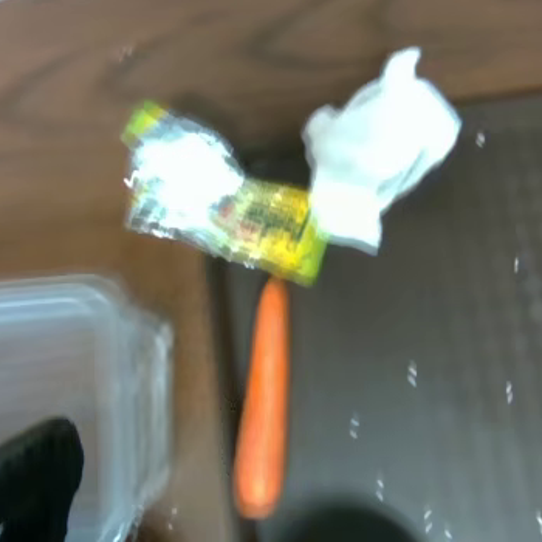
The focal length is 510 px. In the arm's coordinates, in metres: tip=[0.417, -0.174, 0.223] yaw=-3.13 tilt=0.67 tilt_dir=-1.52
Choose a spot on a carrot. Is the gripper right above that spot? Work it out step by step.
Carrot: at (260, 451)
Spot straight below the gripper: (330, 394)
Error right in the image ~ -0.039 m
Error up in the image ~ -0.031 m
Image right, in the arm's axes = (cos(yaw), sin(yaw)) = (cos(-3.13), sin(-3.13)) = (-1.000, -0.012)
Image up, in the arm's axes = (-sin(yaw), cos(yaw)) = (0.012, -1.000)
Move = error right * image right + error up * image up = -0.039 * (-1.000, -0.012) + (-0.031) * (0.012, -1.000) = (0.039, 0.031) m
Goal = tip + move = (0.417, -0.174) + (0.039, 0.031) = (0.456, -0.143) m
Length of the move = sqrt(0.039**2 + 0.031**2) = 0.050 m
Lined up (within 0.02 m)? 0.050 >= 0.02, so no
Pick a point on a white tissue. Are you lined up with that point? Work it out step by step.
White tissue: at (377, 141)
Spot straight below the gripper: (330, 394)
Error right in the image ~ 0.031 m
Error up in the image ~ 0.161 m
Image right, in the arm's axes = (cos(yaw), sin(yaw)) = (cos(-3.13), sin(-3.13)) = (-1.000, -0.012)
Image up, in the arm's axes = (-sin(yaw), cos(yaw)) = (0.012, -1.000)
Move = error right * image right + error up * image up = 0.031 * (-1.000, -0.012) + 0.161 * (0.012, -1.000) = (-0.029, -0.161) m
Goal = tip + move = (0.417, -0.174) + (-0.029, -0.161) = (0.388, -0.335) m
Length of the move = sqrt((-0.029)**2 + (-0.161)**2) = 0.164 m
Lined up (within 0.02 m)? 0.164 >= 0.02, so no
